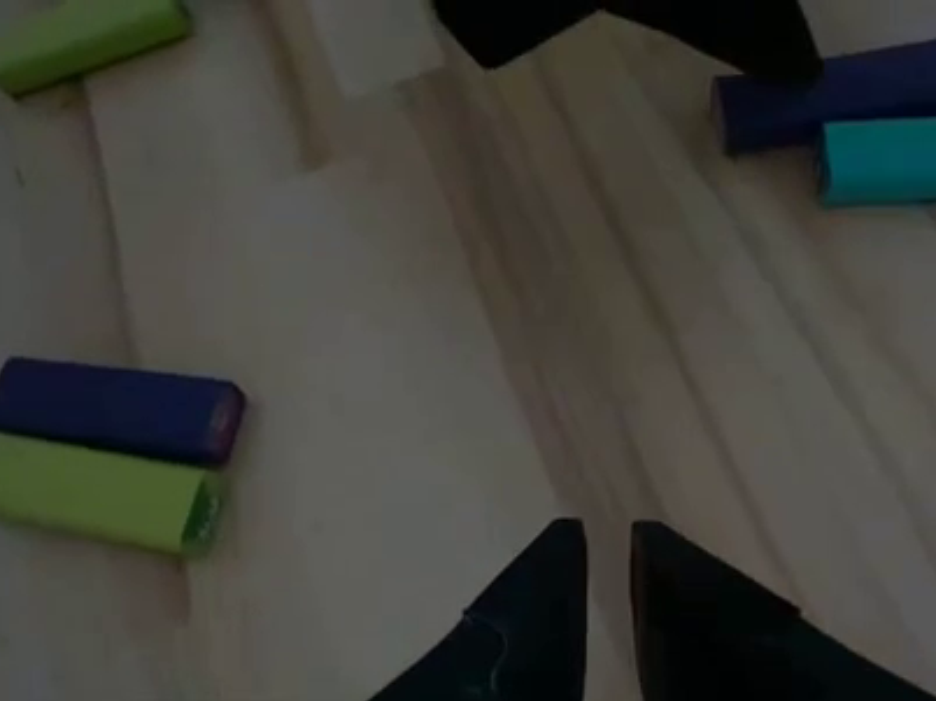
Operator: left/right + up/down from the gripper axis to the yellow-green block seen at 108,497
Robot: Left by 5.3 in, then down by 1.6 in
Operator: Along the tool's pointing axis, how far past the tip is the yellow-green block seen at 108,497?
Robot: Approx. 3.9 in
